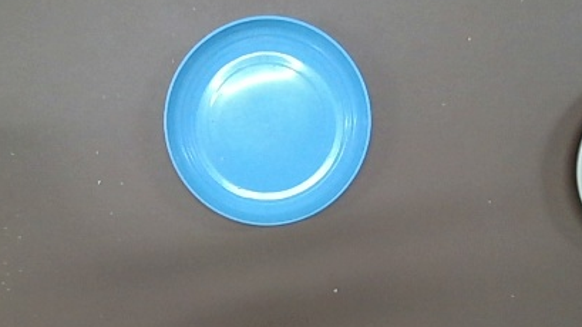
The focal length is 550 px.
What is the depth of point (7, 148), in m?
0.550
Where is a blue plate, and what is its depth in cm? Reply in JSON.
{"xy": [266, 113], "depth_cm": 54.0}
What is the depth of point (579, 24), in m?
0.535
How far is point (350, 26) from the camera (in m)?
0.533
